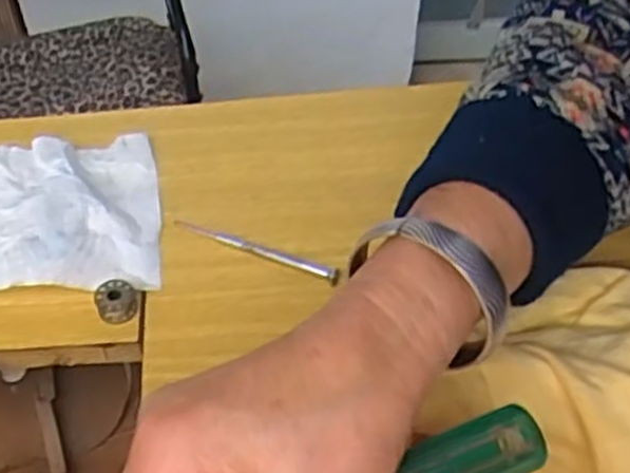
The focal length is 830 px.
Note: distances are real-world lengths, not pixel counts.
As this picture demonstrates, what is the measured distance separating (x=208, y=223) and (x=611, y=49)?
0.22 metres

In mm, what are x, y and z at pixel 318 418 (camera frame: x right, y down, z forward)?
(1, 54, 247)

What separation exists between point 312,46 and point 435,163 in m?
1.08

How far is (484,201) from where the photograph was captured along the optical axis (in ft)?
1.01

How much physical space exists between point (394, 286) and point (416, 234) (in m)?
0.03

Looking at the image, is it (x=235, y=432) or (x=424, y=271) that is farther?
(x=424, y=271)

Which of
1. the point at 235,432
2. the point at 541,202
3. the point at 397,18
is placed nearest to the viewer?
the point at 235,432

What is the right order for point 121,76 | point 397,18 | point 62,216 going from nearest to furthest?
1. point 62,216
2. point 121,76
3. point 397,18

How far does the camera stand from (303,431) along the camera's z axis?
0.24m

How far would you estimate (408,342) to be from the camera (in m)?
0.27

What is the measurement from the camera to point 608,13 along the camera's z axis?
0.35 metres

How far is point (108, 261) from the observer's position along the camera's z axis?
436 mm

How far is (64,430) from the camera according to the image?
0.55m

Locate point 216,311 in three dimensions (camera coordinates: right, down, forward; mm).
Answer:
(-50, 39, 423)

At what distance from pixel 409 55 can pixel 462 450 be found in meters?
1.27

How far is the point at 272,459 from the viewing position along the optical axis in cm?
24.2

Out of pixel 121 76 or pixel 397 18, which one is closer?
pixel 121 76

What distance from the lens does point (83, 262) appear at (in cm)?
43.2

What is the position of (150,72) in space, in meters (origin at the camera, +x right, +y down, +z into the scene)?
(-0.197, -0.197, 0.990)

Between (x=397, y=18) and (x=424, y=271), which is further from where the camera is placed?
(x=397, y=18)

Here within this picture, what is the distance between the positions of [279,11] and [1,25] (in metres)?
0.52

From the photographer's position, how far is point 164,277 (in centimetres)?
43.7

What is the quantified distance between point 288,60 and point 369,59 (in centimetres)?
16.2
